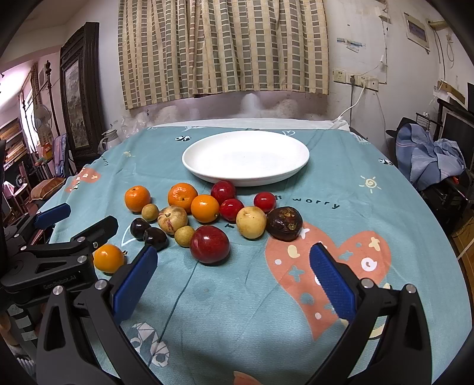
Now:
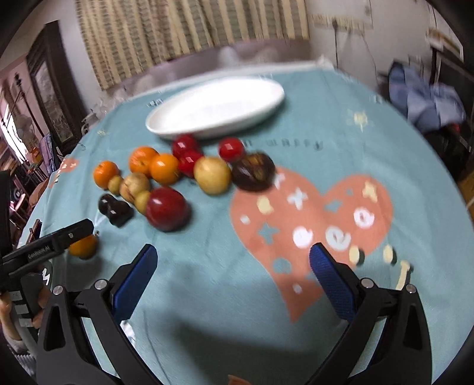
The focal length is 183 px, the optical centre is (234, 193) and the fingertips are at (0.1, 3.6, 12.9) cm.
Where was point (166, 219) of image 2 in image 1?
[212, 255]
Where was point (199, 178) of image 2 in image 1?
[241, 223]
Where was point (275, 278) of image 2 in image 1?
[302, 307]
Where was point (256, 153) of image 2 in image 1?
[288, 208]
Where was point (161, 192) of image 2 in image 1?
[209, 231]
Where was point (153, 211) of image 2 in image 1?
[201, 247]
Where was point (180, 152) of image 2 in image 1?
[220, 196]
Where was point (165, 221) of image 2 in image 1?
[211, 256]
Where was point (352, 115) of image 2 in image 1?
[364, 181]
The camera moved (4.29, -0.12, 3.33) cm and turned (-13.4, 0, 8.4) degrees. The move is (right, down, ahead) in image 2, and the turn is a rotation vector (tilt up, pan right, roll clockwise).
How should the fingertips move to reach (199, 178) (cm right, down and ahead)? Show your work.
Match in image 1: (241, 223)
Lens distortion: small
With the camera's turn undone = (241, 223) rotated by (13.4, 0, -8.4) degrees = (242, 179)
Disparity in x = 242 − 199 = 43 px
Pixels from centre = 242 − 234 = 8 px
Depth = (focal length × move right − pixels from centre × move ahead) / disparity = (183 × 4.29 − 8 × 3.33) / 43 = (785.07 − 26.64) / 43 = 758.43 / 43 = 17.6 cm
Right of the camera = (x − centre x) × depth / focal length = (199 − 234) × 17.6 / 183 = -3.4 cm
Down from the camera = (y − centre y) × depth / focal length = (178 − 193) × 17.6 / 183 = -1.4 cm
From the fingertips = (right, down, depth) − fingertips = (-3.4, -1.4, 17.6) − (0.1, 3.6, 12.9) = (-3.5, -5.0, 4.7) cm
Is that point where the fingertips would close? no
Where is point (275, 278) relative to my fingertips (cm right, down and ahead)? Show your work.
Match in image 1: (302, 307)
Lens distortion: too large to triangulate
Depth ≈ 11.5 cm
Right of the camera ≈ 2.9 cm
Down from the camera ≈ 5.9 cm
From the fingertips = (right, down, depth) − fingertips = (2.9, 5.9, 11.5) − (0.1, 3.6, 12.9) = (2.8, 2.3, -1.4) cm
Is that point where the fingertips would close? no
